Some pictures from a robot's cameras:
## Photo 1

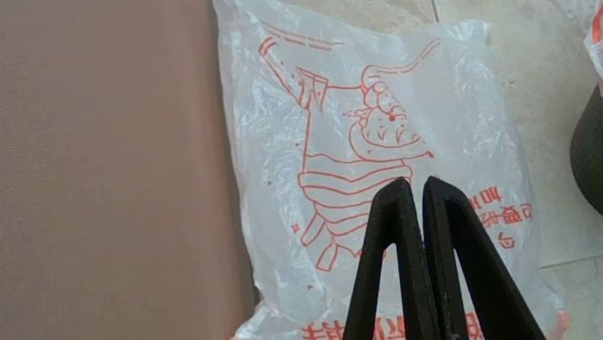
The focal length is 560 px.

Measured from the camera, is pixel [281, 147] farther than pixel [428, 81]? No.
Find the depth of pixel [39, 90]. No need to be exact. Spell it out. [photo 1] Fifteen inches.
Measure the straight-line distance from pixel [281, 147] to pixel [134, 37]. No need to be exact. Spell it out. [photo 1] Six inches.
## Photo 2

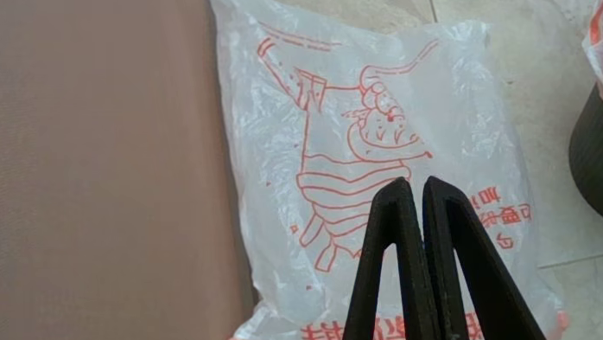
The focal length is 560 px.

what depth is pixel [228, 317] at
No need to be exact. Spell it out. Twenty-two inches.
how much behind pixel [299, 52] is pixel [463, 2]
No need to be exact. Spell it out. Five inches.
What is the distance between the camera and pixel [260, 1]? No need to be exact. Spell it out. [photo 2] Twenty-seven inches.
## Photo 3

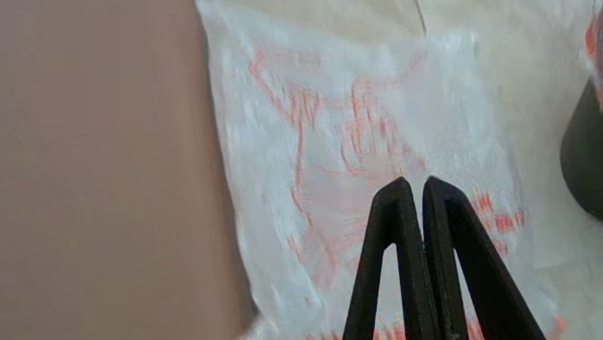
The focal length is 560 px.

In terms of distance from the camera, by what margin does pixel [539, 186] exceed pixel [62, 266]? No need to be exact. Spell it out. Fourteen inches.
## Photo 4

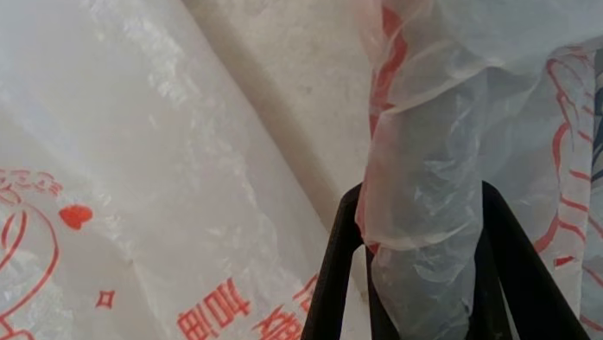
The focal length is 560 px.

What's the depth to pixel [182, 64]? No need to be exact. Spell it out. Thirteen inches.
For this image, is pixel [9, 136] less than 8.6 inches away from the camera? No.
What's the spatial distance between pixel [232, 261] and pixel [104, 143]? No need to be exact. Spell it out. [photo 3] Eight inches.
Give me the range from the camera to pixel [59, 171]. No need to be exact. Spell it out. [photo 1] Fifteen inches.
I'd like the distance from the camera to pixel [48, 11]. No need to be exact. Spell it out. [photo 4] Fourteen inches.
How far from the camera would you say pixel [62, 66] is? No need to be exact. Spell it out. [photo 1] Seventeen inches.
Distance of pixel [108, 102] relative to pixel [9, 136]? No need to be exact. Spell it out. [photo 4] Two inches.
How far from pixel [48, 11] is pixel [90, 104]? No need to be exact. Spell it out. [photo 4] Two inches.
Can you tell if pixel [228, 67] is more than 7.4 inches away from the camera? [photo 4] Yes.
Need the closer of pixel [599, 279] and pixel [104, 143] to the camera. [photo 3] Pixel [104, 143].
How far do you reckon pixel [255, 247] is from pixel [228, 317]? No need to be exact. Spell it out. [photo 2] Three inches.
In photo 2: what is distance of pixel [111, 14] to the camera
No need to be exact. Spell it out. Twenty inches.
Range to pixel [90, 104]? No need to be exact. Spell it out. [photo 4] Fourteen inches.
